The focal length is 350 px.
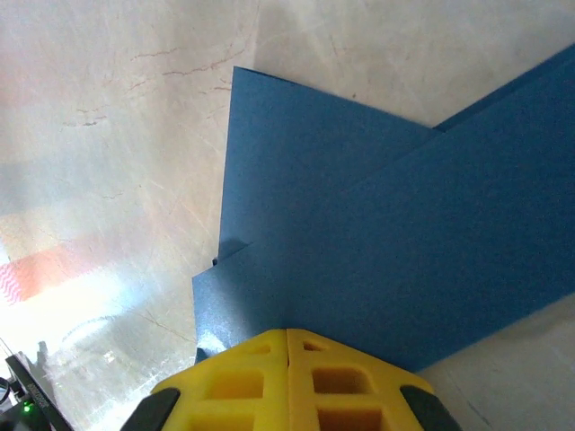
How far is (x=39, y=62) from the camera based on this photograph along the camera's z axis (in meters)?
0.13

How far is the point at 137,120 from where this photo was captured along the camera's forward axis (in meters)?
0.10

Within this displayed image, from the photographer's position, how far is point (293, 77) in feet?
0.22

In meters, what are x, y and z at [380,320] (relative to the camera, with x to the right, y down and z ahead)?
(0.019, 0.021, 0.070)

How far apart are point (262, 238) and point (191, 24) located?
5.1 centimetres

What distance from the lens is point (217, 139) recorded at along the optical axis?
8.5 cm

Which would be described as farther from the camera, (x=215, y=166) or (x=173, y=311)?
(x=173, y=311)

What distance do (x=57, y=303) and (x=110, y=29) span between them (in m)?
0.20

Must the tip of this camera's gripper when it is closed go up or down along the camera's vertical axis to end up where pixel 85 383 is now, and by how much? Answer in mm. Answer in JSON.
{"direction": "down", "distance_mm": 89}

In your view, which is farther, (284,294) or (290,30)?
(284,294)

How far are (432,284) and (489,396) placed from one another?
0.02 metres

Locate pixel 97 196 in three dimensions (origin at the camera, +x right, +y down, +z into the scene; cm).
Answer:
(-7.3, -0.8, 13.8)

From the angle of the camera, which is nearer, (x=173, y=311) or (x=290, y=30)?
(x=290, y=30)

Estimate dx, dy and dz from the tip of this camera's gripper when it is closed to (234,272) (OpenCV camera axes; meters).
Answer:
(-0.015, -0.020, 0.002)

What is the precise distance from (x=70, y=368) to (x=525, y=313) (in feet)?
1.04

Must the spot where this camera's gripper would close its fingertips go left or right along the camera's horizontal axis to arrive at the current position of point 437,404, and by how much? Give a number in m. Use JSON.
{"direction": "right", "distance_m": 0.024}

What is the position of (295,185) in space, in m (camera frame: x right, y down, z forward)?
(0.002, -0.007, 0.073)

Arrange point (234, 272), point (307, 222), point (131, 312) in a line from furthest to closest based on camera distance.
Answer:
point (131, 312) → point (234, 272) → point (307, 222)

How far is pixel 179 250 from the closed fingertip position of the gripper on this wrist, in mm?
47

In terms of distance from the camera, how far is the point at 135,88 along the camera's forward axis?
0.10 meters

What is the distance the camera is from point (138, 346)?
16.5 centimetres

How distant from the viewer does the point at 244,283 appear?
94mm

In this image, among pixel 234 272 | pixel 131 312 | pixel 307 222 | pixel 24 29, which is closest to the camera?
pixel 307 222

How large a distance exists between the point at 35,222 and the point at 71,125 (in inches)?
4.02

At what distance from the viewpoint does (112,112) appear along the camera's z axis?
11.0 centimetres

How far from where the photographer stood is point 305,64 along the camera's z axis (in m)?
0.06

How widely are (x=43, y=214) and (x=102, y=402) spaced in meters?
0.14
